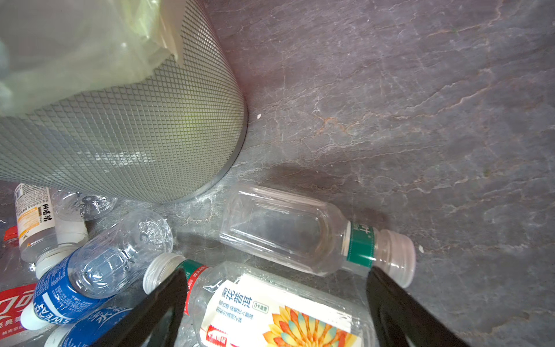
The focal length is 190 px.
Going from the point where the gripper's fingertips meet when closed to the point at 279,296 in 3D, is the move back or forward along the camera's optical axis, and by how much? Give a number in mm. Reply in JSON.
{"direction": "forward", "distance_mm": 58}

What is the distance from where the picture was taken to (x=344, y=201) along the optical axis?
0.708 feet

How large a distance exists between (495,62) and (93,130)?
1.305ft

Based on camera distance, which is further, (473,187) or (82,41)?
(473,187)

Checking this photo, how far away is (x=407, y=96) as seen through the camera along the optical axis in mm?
236

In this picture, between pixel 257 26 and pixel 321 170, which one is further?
pixel 257 26

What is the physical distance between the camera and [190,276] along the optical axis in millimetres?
180

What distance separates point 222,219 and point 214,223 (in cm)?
1.1

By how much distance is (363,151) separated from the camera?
0.228 meters

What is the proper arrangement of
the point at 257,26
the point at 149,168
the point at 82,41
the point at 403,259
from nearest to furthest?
the point at 82,41, the point at 403,259, the point at 149,168, the point at 257,26

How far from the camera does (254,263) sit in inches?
8.55

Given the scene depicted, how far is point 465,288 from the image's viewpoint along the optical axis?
0.560 ft

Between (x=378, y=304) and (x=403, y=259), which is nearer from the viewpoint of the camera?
(x=378, y=304)

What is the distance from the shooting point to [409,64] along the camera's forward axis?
0.248m

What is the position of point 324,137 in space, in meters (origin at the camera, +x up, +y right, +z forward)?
(0.037, 0.063, 0.244)

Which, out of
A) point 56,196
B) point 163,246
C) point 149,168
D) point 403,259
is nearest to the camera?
point 403,259

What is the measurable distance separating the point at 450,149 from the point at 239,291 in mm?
249

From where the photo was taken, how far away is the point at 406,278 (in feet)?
0.491

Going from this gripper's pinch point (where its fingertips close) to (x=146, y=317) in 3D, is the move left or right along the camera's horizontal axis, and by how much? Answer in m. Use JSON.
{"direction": "left", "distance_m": 0.044}

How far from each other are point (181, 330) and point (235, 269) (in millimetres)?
112

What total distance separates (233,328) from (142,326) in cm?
10.1

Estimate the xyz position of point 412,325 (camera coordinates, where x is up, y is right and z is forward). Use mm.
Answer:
(-47, 44, 62)

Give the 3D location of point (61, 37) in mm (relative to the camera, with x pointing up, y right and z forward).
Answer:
(40, -69, 63)

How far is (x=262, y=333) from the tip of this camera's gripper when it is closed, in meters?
0.075

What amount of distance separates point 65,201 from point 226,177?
20.9 centimetres

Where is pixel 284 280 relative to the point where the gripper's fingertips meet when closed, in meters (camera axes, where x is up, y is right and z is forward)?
(-0.044, 0.010, 0.081)

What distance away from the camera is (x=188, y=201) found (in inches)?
10.25
